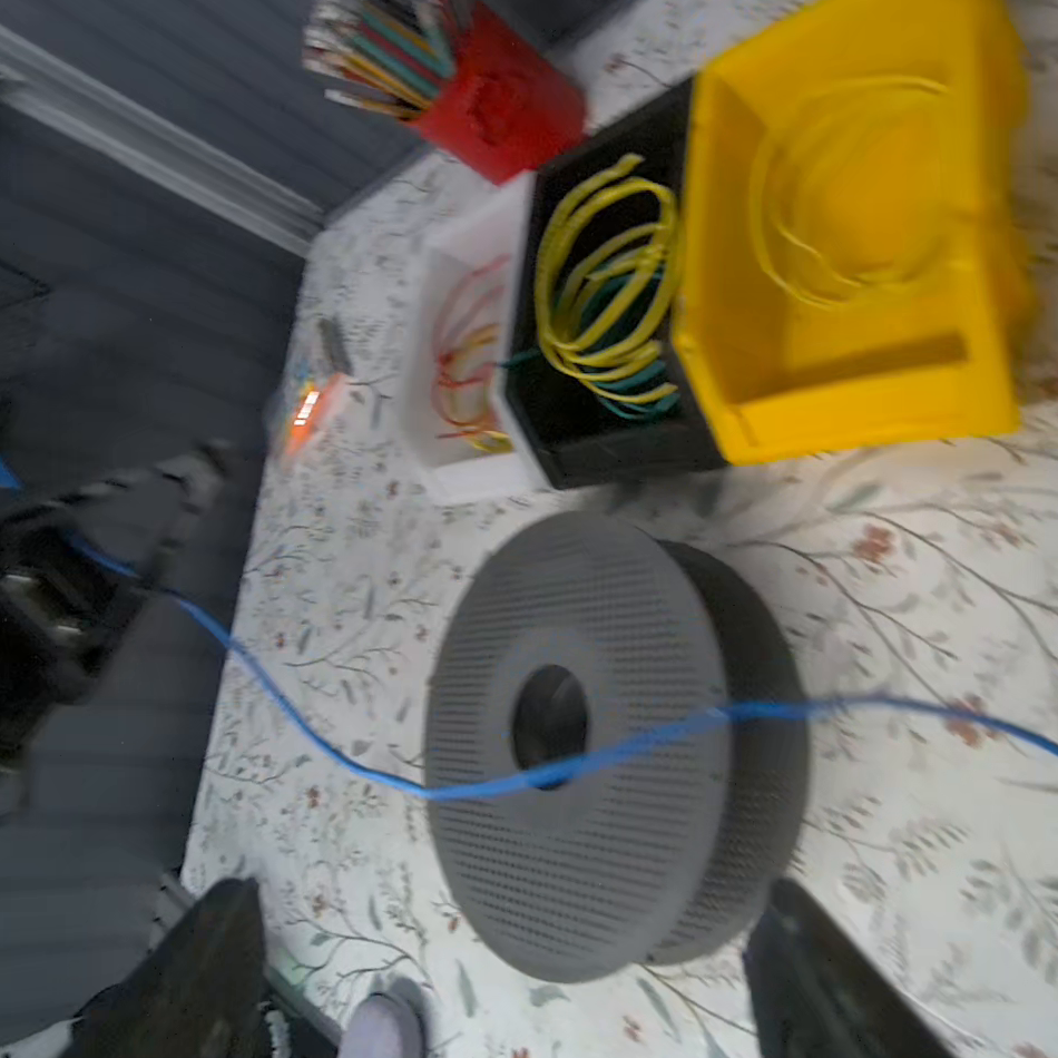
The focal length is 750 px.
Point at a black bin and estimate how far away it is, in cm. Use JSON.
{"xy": [634, 451], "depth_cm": 39.8}
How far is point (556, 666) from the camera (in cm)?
37.4
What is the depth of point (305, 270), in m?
0.977
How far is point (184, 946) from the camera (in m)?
0.079
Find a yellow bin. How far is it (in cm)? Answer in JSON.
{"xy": [864, 409], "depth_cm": 30.7}
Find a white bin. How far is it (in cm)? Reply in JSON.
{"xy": [472, 479], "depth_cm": 50.3}
